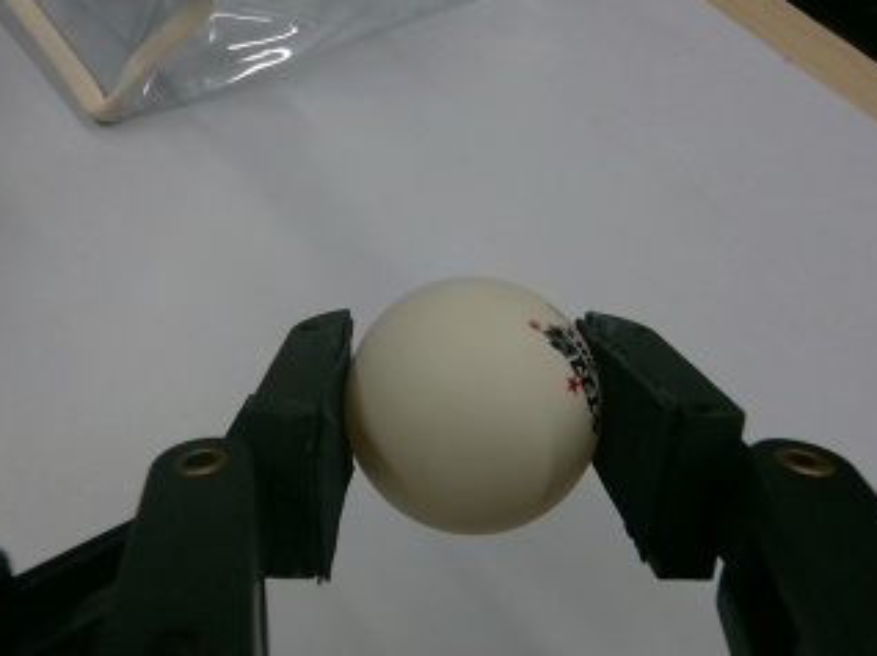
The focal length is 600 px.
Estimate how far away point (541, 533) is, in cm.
19.1
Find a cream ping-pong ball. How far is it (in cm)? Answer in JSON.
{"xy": [470, 406], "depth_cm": 7.5}
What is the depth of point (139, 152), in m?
0.24
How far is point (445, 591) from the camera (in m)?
0.18
